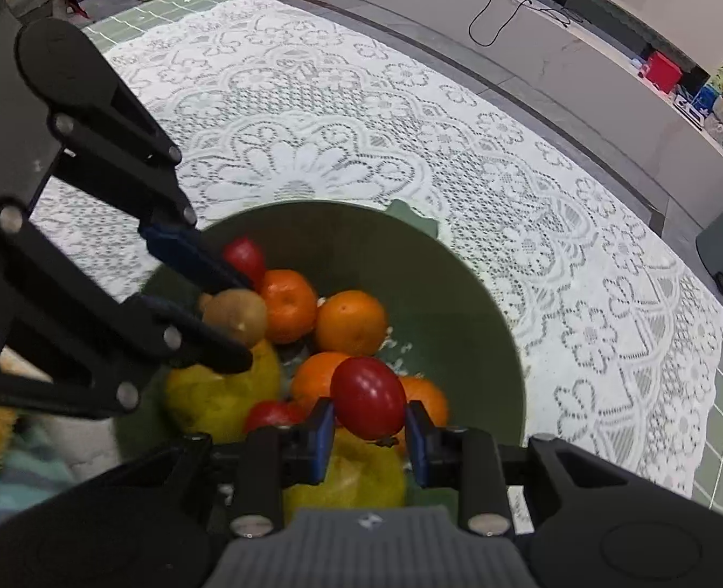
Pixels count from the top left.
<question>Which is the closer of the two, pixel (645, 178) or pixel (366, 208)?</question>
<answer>Pixel (366, 208).</answer>
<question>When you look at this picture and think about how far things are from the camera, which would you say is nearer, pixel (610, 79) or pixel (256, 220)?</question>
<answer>Pixel (256, 220).</answer>
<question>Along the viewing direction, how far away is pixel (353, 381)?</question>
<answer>14.1cm.</answer>
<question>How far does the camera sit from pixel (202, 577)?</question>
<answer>3.9cm.</answer>
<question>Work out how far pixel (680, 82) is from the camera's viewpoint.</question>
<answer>110.0cm.</answer>
